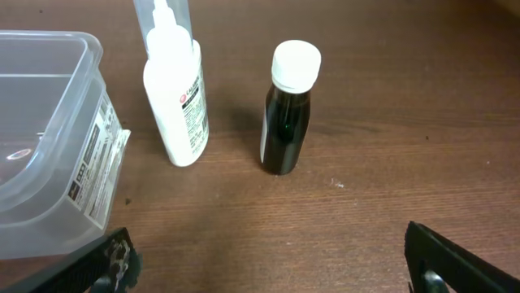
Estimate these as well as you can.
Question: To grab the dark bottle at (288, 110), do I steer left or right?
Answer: Right.

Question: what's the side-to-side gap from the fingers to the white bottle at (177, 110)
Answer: Left: 5.6 centimeters.

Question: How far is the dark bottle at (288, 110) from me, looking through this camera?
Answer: 18.1 centimeters.

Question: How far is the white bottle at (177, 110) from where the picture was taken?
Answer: 18.2 centimeters.

